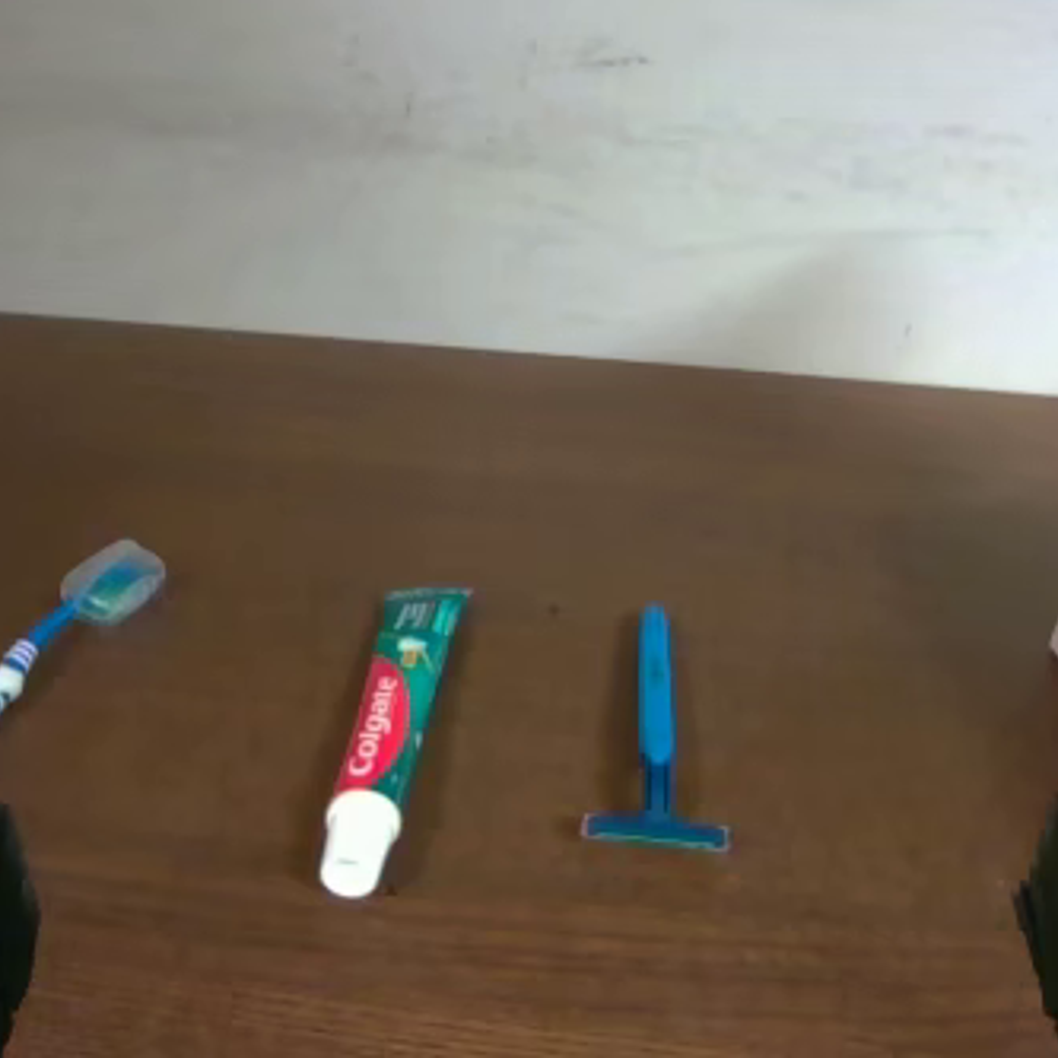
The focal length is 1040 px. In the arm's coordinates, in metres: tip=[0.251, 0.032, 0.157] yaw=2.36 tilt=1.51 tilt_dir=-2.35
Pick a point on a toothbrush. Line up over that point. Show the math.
Toothbrush: at (115, 579)
Where the gripper would land: below the image
Error right in the image ≈ -0.155 m
Error up in the image ≈ 0.255 m
Image right, in the arm's axes = (cos(yaw), sin(yaw)) = (cos(2.36), sin(2.36)) = (-0.710, 0.704)
Image up, in the arm's axes = (-sin(yaw), cos(yaw)) = (-0.704, -0.710)
Move = error right × image right + error up × image up = -0.155 × (-0.710, 0.704) + 0.255 × (-0.704, -0.710) = (-0.069, -0.290) m
Goal = tip + move = (0.251, 0.032) + (-0.069, -0.290) = (0.182, -0.258) m
Distance to move = √((-0.069)² + (-0.290)²) = 0.298 m
Already lined up (within 0.02 m)? 0.298 ≥ 0.02, so no
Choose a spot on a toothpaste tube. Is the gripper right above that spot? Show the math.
Toothpaste tube: at (420, 611)
Where the gripper would land: below the image
Error right in the image ≈ -0.037 m
Error up in the image ≈ 0.241 m
Image right, in the arm's axes = (cos(yaw), sin(yaw)) = (cos(2.36), sin(2.36)) = (-0.710, 0.704)
Image up, in the arm's axes = (-sin(yaw), cos(yaw)) = (-0.704, -0.710)
Move = error right × image right + error up × image up = -0.037 × (-0.710, 0.704) + 0.241 × (-0.704, -0.710) = (-0.143, -0.197) m
Goal = tip + move = (0.251, 0.032) + (-0.143, -0.197) = (0.108, -0.165) m
Distance to move = √((-0.143)² + (-0.197)²) = 0.243 m
Lined up (within 0.02 m)? 0.243 ≥ 0.02, so no
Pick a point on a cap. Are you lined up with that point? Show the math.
Cap: at (363, 821)
Where the gripper would land: below the image
Error right in the image ≈ -0.042 m
Error up in the image ≈ 0.136 m
Image right, in the arm's axes = (cos(yaw), sin(yaw)) = (cos(2.36), sin(2.36)) = (-0.710, 0.704)
Image up, in the arm's axes = (-sin(yaw), cos(yaw)) = (-0.704, -0.710)
Move = error right × image right + error up × image up = -0.042 × (-0.710, 0.704) + 0.136 × (-0.704, -0.710) = (-0.066, -0.126) m
Goal = tip + move = (0.251, 0.032) + (-0.066, -0.126) = (0.185, -0.094) m
Distance to move = √((-0.066)² + (-0.126)²) = 0.142 m
Lined up (within 0.02 m)? 0.142 ≥ 0.02, so no
